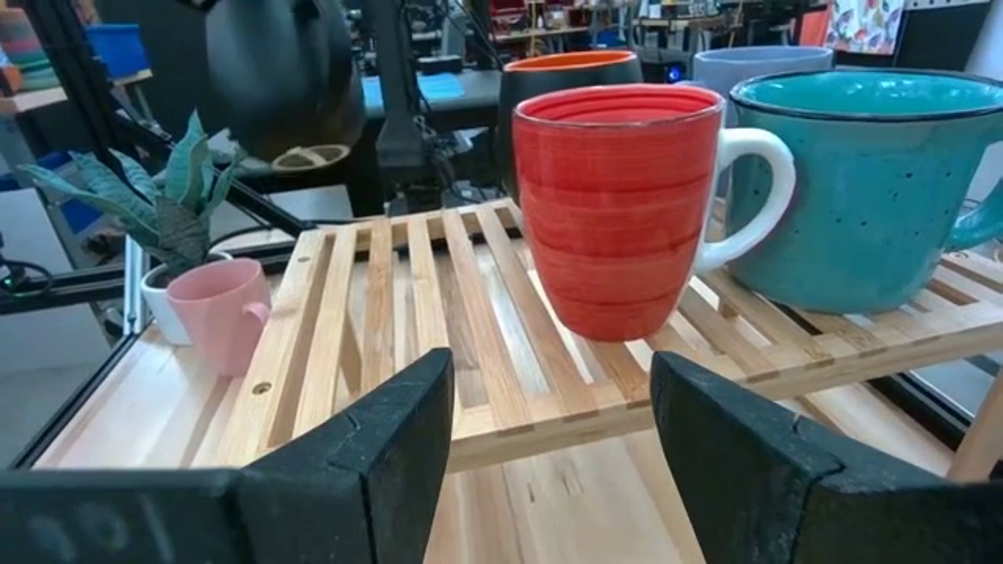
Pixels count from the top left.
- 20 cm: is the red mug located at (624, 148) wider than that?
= No.
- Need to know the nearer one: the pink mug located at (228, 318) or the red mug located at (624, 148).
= red mug
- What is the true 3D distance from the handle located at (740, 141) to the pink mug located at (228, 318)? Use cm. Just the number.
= 51.7
